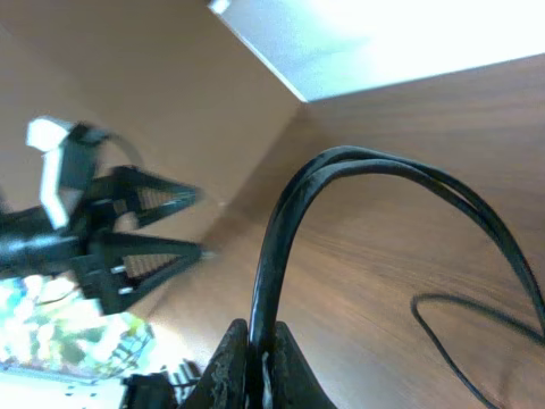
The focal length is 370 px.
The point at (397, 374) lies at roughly 42.4 cm from the camera.
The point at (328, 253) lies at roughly 64.2 cm from the camera.
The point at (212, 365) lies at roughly 6.9 cm from the camera.
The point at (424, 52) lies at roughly 70.8 cm from the camera.
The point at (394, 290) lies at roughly 49.8 cm from the camera.
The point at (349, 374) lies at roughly 46.8 cm from the camera.
